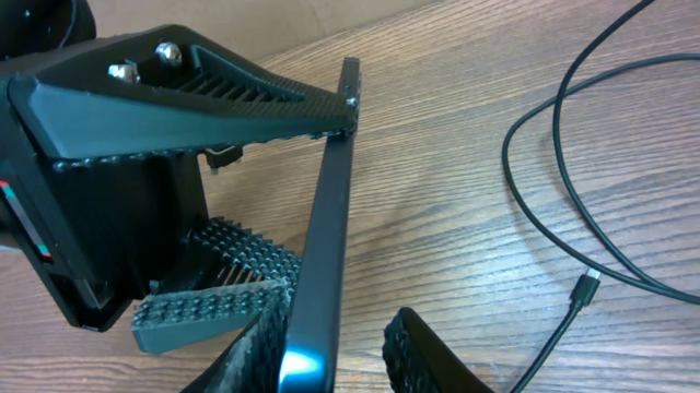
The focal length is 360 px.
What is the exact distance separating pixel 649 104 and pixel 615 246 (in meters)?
0.126

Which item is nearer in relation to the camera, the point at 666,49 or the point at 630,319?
the point at 630,319

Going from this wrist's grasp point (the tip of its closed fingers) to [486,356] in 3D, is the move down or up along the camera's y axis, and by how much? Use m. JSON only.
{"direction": "down", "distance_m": 0.085}

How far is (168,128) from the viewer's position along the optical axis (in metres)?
0.087

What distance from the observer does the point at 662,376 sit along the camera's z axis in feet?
0.733

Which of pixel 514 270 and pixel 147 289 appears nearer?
pixel 147 289

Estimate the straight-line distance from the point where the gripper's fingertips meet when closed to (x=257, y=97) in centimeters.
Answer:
7.0

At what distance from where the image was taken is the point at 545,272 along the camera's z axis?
10.56 inches

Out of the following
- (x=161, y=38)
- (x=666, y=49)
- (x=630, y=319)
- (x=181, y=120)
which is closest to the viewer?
(x=181, y=120)

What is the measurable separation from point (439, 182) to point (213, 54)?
0.825 feet

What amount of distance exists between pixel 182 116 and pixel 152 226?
0.078 m

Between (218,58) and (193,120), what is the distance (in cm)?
3.6

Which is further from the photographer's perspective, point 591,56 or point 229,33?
point 229,33

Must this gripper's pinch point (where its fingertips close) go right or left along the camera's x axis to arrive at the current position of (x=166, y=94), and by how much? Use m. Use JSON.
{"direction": "left", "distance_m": 0.045}

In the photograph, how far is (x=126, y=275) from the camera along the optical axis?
13.8 centimetres

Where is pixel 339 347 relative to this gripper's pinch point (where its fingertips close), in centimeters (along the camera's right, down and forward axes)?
(-0.6, 9.6, 20.8)

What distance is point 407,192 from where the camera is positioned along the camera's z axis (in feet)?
1.099

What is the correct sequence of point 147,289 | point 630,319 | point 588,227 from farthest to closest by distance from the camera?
point 588,227, point 630,319, point 147,289

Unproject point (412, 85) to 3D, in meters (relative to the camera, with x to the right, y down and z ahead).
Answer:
(0.071, -0.118, 0.381)

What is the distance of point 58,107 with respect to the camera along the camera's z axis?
3.16 inches

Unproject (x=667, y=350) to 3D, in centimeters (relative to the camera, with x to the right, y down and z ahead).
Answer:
(20.6, 10.1, 22.7)

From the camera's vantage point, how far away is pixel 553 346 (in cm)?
24.7

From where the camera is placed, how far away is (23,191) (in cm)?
9.5

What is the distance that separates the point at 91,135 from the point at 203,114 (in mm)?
27

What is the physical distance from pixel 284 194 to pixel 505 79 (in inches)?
9.95

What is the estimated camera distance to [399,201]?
1.098 feet

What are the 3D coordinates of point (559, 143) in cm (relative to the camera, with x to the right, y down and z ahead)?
(16.4, -4.0, 27.3)
